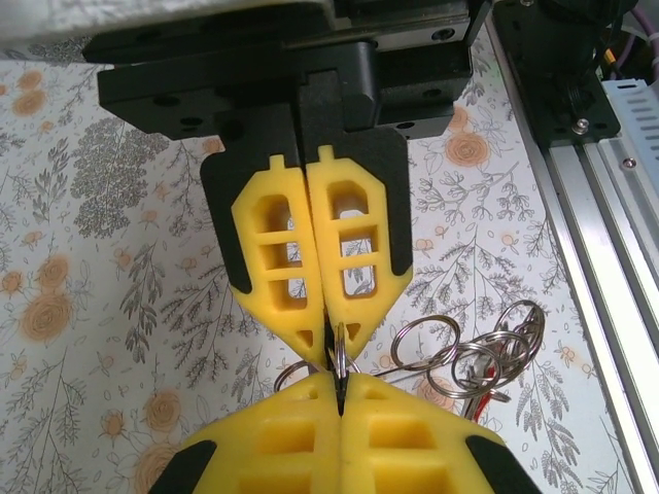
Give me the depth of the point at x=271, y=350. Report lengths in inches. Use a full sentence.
Relative to the camera, the point at x=271, y=350 sits at a depth of 12.1 in.
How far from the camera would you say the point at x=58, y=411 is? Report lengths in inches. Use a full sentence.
Along the camera's viewing axis, the point at x=58, y=411 is 12.0 in out.
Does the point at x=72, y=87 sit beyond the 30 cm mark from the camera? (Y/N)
Y.
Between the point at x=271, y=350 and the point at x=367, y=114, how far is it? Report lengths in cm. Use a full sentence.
The distance of the point at x=367, y=114 from the point at x=271, y=350 is about 24.4 cm.
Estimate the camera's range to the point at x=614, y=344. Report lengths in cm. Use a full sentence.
Looking through the camera, the point at x=614, y=344 is about 28.2 cm away.
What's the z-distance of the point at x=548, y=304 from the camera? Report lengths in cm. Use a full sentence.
The point at x=548, y=304 sits 30.0 cm from the camera.
